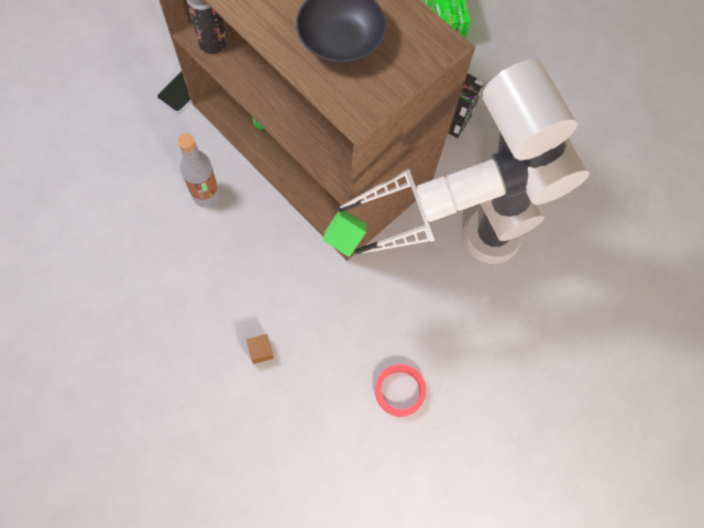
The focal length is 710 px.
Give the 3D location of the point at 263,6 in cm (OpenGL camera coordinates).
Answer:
(-13.4, 39.0, -108.0)

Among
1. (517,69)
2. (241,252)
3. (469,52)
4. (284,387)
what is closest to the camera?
(517,69)

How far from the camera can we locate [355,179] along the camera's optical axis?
3.675 ft

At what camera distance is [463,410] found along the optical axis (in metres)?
1.379

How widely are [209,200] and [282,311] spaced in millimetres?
278

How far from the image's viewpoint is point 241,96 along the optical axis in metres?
1.306

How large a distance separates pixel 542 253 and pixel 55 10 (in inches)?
48.54

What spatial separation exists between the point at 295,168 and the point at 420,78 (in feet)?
1.761

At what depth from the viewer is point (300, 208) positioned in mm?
1501

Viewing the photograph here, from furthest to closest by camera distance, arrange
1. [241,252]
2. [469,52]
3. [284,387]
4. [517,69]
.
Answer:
[241,252] > [284,387] > [469,52] > [517,69]

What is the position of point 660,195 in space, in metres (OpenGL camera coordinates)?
(0.669, 0.149, -1.547)

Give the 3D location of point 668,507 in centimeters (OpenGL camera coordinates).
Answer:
(59.1, -45.5, -133.3)

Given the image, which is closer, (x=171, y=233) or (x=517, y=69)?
(x=517, y=69)

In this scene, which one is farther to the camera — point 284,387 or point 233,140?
point 233,140

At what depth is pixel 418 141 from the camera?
47.76 inches

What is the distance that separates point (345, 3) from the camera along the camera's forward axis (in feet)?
3.504

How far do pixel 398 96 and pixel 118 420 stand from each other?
31.74 inches

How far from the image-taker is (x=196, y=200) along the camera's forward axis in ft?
4.844

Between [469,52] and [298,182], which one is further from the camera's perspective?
[298,182]

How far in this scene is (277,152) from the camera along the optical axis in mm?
1543

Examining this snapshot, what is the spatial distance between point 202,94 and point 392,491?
922mm

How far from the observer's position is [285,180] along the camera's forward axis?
1.521 metres

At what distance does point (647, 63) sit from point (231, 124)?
38.15 inches
